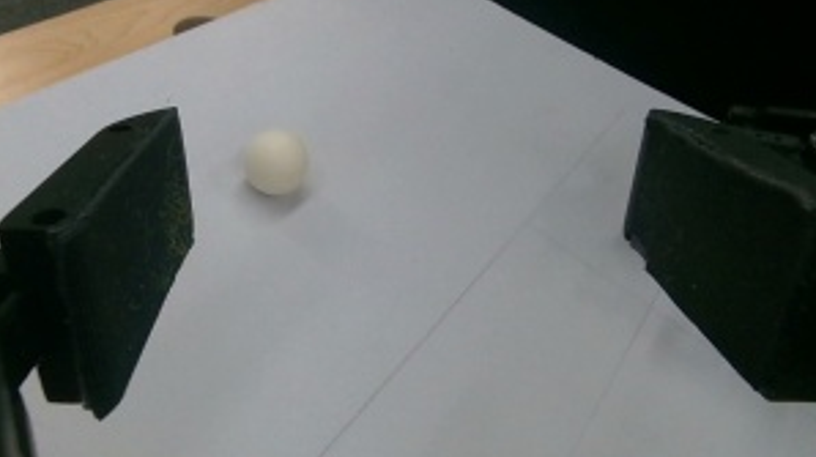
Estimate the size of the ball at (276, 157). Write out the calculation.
True size: about 3.9 cm
Opposite edges: (276, 129), (276, 195)
Size in the image = 195 - 129 = 66 px
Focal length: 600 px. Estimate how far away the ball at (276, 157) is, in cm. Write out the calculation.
Distance = focal length * true size / size in the image = 600 * 3.9 / 66 = 35.5 cm
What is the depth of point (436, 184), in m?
0.410
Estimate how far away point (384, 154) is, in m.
0.420
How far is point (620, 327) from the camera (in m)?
0.355
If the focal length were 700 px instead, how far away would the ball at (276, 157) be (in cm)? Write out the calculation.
Distance = focal length * true size / size in the image = 700 * 3.9 / 66 = 41.4 cm
